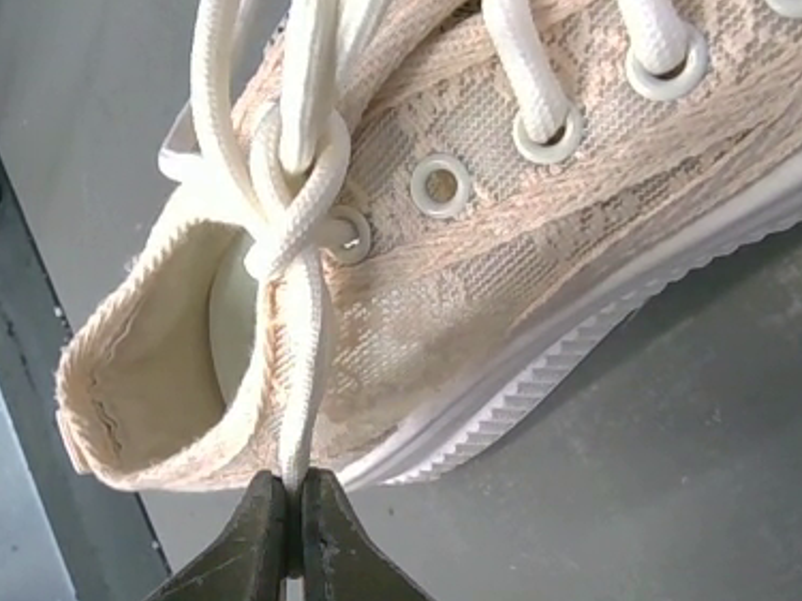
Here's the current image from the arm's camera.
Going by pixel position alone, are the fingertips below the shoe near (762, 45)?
yes
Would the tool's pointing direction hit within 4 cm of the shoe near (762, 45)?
no
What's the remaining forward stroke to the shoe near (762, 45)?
0.008 m
